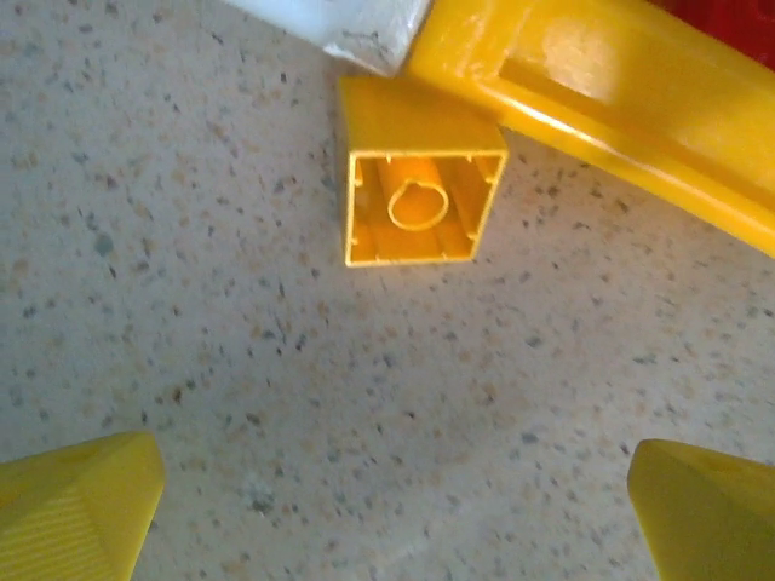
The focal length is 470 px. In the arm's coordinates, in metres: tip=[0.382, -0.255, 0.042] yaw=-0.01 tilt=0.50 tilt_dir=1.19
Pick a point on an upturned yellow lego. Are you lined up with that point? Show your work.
Upturned yellow lego: pixel (423, 203)
Spot straight below the gripper: (373, 422)
Gap right in the image: about 0.008 m
Gap up in the image: about 0.052 m
Image right, in the arm's axes = (cos(yaw), sin(yaw)) = (cos(-0.01), sin(-0.01)) = (1.000, -0.010)
Image up, in the arm's axes = (-sin(yaw), cos(yaw)) = (0.010, 1.000)
Move = gap right * image right + gap up * image up = 0.008 * (1.000, -0.010) + 0.052 * (0.010, 1.000) = (0.009, 0.052) m
New position = tip + move = (0.382, -0.255) + (0.009, 0.052) = (0.391, -0.203) m
Length of the move = sqrt(0.009^2 + 0.052^2) = 0.053 m
Lined up (within 0.02 m)? 0.053 >= 0.02, so no
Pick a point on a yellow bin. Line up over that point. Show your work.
Yellow bin: pixel (604, 85)
Spot straight below the gripper: (373, 422)
Gap right in the image: about 0.037 m
Gap up in the image: about 0.071 m
Image right, in the arm's axes = (cos(yaw), sin(yaw)) = (cos(-0.01), sin(-0.01)) = (1.000, -0.010)
Image up, in the arm's axes = (-sin(yaw), cos(yaw)) = (0.010, 1.000)
Move = gap right * image right + gap up * image up = 0.037 * (1.000, -0.010) + 0.071 * (0.010, 1.000) = (0.038, 0.071) m
New position = tip + move = (0.382, -0.255) + (0.038, 0.071) = (0.420, -0.184) m
Length of the move = sqrt(0.038^2 + 0.071^2) = 0.081 m
Lined up already (within 0.02 m)? 0.081 >= 0.02, so no
